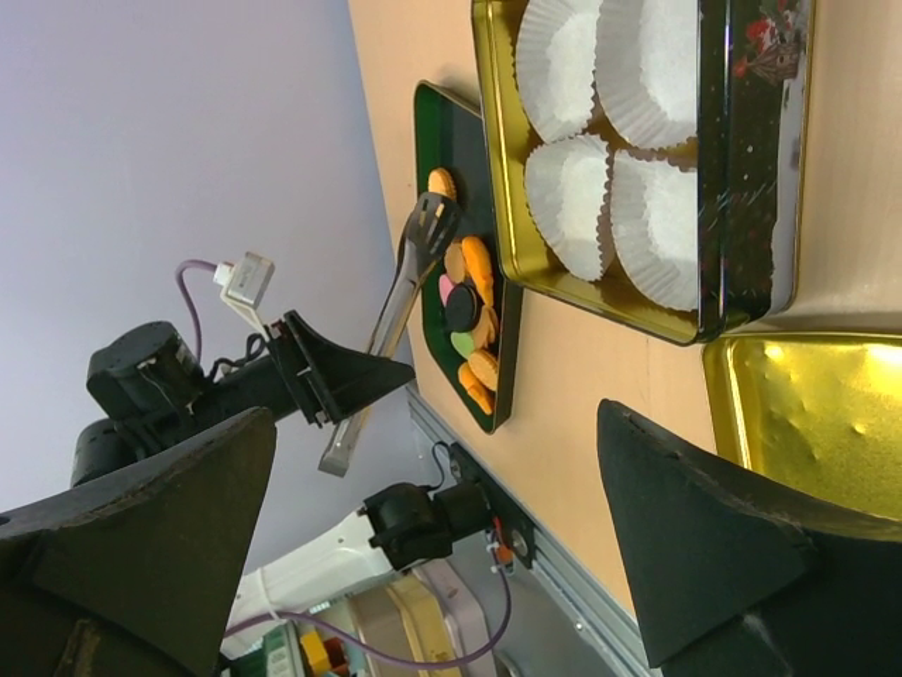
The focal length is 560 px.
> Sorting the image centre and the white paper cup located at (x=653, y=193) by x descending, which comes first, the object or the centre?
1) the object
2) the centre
1)
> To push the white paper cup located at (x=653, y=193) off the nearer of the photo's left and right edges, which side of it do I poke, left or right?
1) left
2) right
1)
